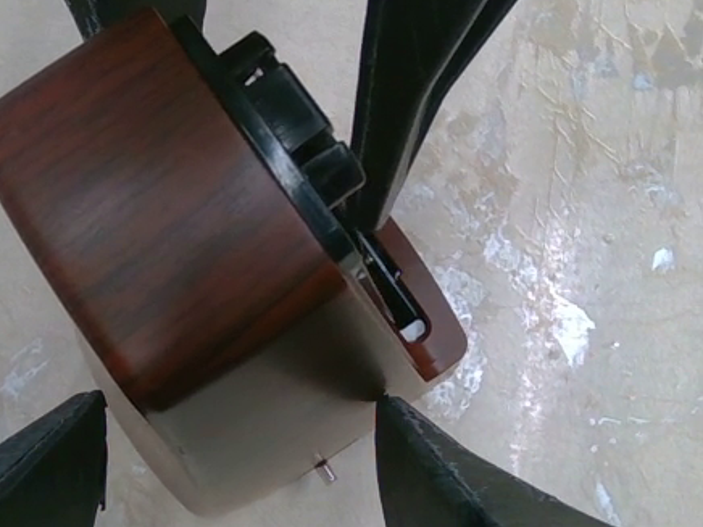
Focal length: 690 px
Query: What depth would a depth sensor at the camera report for the surface at (619,471), in cm? A rough figure will do. Tell me briefly.
Result: Approximately 27 cm.
Query: Give me the direct distance from the surface at (253,55) to the surface at (197,161). Use cm. A rough figure will do. Answer in a sentence.
Result: They're about 2 cm apart.
Query: Tell me the distance from the camera to the surface at (253,55). Use cm. A rough figure will do. Tell me briefly.
Result: Roughly 8 cm.
Query: Camera distance of the surface at (613,477), in cm? A rough figure will do. Tell me briefly.
Result: Estimated at 27 cm.
Query: Camera-to-surface at (197,161) range, in cm? A rough figure will do. Tell me briefly.
Result: Estimated at 7 cm.
Query: Depth-wise, the surface at (668,118) or the surface at (44,329): which comes first? Answer in a sentence.
Result: That would be the surface at (44,329).
